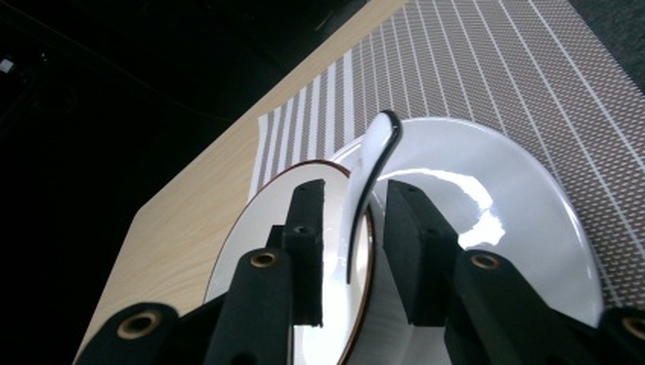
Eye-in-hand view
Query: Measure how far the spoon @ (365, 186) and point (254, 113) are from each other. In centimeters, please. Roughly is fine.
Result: Roughly 40 cm in a straight line.
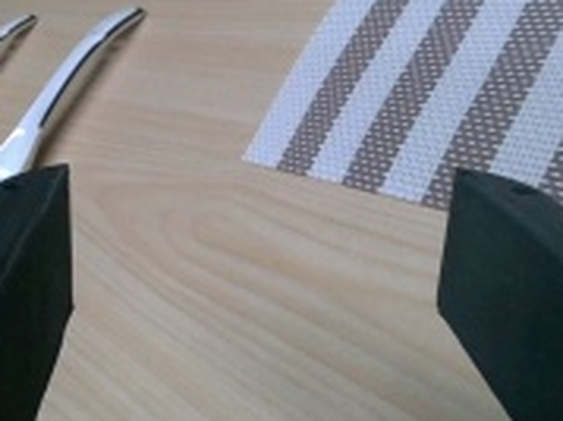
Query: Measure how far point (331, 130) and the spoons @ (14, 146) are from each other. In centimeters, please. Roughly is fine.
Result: Roughly 14 cm in a straight line.
